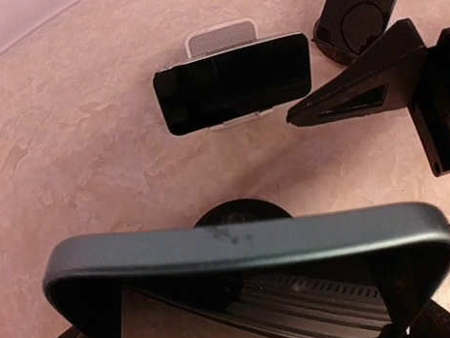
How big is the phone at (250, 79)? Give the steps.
True size ≈ 14.2 cm
Edge pixels: (161, 105), (309, 62)
Size in the image = √((309 − 161)² + (105 − 62)²) = 154 px
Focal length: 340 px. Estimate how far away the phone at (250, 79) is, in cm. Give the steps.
Depth = focal length × true size ÷ size in the image = 340 × 14.2 ÷ 154 = 31.4 cm
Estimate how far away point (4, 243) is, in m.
0.29
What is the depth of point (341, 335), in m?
0.07
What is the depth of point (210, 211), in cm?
30.9
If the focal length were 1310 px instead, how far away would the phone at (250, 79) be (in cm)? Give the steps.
Depth = focal length × true size ÷ size in the image = 1310 × 14.2 ÷ 154 = 120.8 cm
